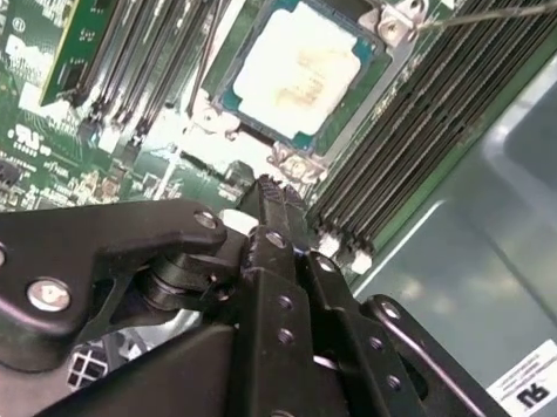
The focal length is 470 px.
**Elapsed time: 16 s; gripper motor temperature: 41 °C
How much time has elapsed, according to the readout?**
16 s

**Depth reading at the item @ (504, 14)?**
18.5 centimeters or so.

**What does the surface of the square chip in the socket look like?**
It is pale and shiny with brownish smudges on it.

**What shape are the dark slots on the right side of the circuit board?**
They are long, narrow and straight, running parallel to each other.

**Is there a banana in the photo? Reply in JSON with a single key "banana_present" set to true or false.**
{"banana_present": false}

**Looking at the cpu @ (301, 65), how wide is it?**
Just about 4.3 centimeters.

